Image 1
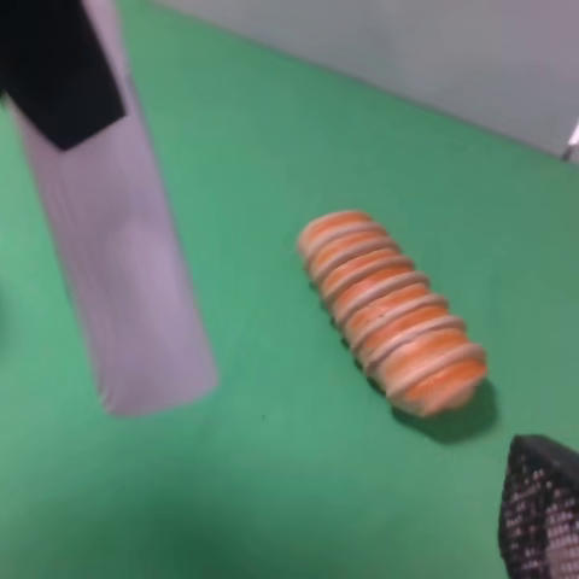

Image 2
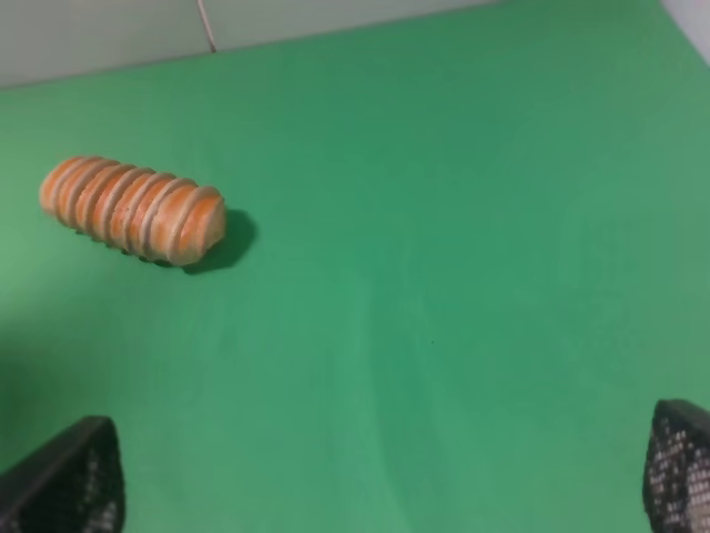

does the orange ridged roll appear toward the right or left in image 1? right
